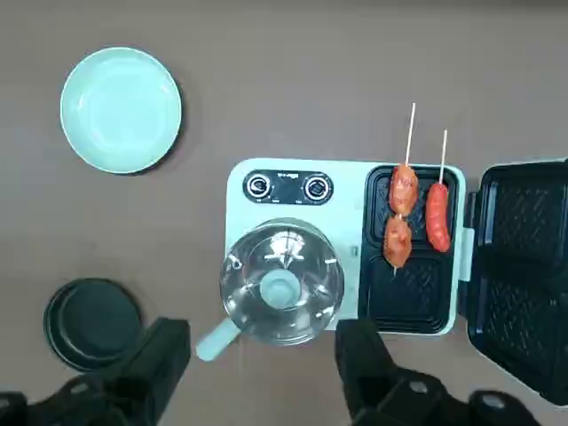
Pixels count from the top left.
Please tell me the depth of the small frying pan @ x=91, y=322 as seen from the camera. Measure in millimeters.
587
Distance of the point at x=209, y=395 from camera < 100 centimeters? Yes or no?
yes
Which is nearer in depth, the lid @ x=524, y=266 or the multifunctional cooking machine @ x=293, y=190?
lid
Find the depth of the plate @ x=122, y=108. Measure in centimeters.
55.8
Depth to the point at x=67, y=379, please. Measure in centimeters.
59.8
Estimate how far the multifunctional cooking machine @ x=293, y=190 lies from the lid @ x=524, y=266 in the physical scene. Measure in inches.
12.1
